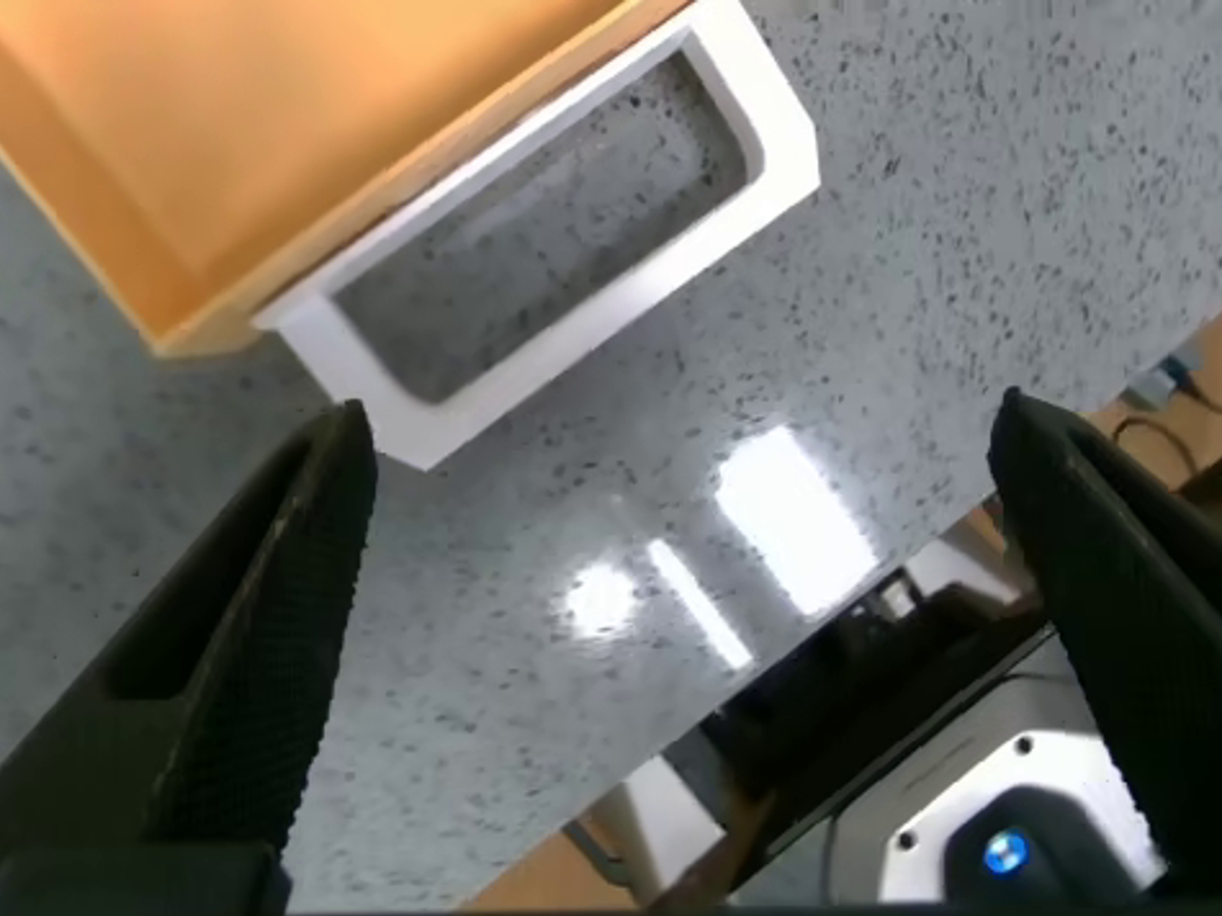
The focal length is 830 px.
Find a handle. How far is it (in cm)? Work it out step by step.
Position in the image: (600, 317)
Edges: (332, 398), (780, 73)
Size in pixels = √((780 - 332)² + (398 - 73)²) = 553 px
Actual size ≈ 14.5 cm
Depth = focal length × actual size / size in pixels = 830 × 14.5 / 553 = 21.8 cm
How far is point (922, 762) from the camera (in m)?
0.33
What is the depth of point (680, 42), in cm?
22.3
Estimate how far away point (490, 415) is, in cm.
22.3
